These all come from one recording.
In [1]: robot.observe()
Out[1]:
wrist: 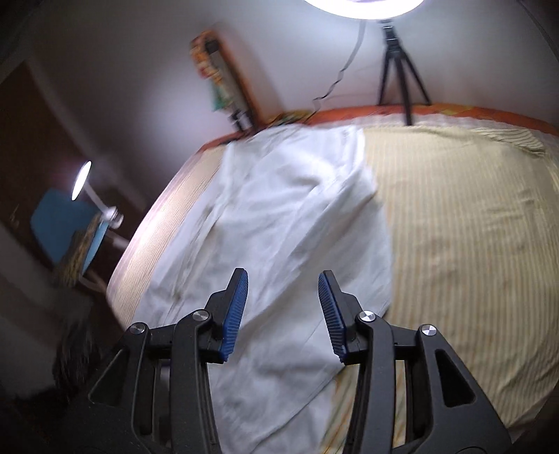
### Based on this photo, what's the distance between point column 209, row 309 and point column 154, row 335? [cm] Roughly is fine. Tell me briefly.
approx 3cm

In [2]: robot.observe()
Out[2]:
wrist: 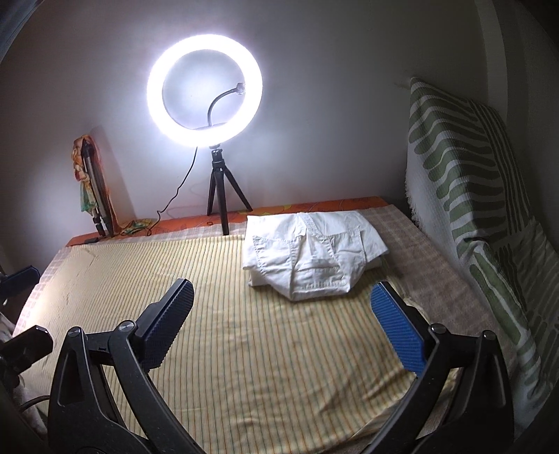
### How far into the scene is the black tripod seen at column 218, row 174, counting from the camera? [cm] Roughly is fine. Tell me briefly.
About 49cm.

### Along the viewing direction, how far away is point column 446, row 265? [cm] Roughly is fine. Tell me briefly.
Looks like 35cm.

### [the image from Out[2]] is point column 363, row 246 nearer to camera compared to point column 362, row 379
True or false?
false

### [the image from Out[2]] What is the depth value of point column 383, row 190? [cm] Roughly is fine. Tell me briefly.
It's about 63cm away.

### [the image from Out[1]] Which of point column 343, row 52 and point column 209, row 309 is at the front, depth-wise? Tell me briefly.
It's point column 209, row 309.

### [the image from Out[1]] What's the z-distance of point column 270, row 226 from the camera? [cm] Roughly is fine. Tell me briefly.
Somewhere near 32cm.

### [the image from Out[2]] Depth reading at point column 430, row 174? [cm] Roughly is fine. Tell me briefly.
Depth: 45cm.

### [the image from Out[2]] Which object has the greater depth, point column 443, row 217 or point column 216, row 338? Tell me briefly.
I think point column 443, row 217.

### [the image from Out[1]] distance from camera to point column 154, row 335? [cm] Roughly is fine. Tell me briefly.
It's 7cm away.

